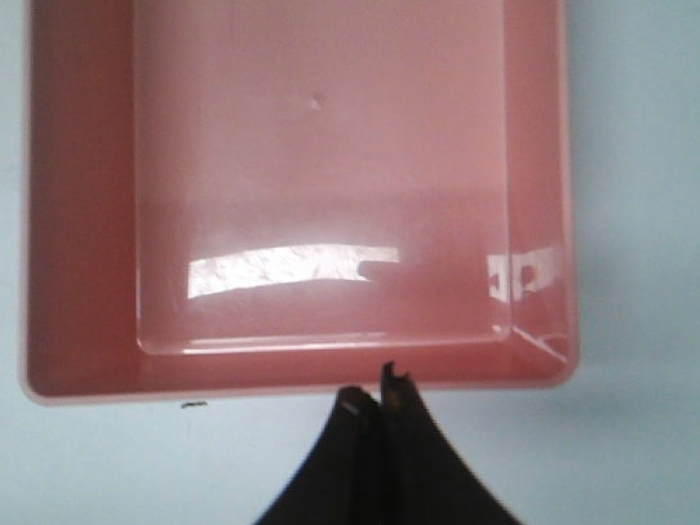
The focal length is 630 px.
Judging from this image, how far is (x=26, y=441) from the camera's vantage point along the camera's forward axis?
0.386m

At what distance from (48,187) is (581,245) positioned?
11.06 inches

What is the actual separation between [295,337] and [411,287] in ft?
0.241

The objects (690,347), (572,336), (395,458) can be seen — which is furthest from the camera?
(690,347)

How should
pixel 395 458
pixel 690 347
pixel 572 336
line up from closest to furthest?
pixel 395 458 < pixel 572 336 < pixel 690 347

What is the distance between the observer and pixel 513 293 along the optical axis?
0.359 m

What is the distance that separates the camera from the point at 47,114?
0.296m

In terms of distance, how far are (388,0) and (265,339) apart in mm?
212

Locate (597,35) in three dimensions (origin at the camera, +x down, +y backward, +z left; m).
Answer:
(-0.133, -0.369, -0.144)

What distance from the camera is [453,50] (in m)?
0.372

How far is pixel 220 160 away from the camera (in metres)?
0.378

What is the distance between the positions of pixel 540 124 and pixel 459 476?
9.76 inches

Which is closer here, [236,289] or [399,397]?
[399,397]

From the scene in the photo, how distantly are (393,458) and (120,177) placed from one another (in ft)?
1.035

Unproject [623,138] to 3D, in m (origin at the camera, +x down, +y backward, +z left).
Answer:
(-0.072, -0.366, -0.158)

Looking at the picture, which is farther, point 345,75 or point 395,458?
point 345,75

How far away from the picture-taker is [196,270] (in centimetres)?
37.5

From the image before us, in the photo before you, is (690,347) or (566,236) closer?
(566,236)

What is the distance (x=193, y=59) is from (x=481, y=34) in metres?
0.171

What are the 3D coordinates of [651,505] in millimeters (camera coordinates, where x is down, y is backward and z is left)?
(137, -358, -170)

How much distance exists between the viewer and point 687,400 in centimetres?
35.9

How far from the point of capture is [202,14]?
382 millimetres

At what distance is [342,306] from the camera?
1.211ft
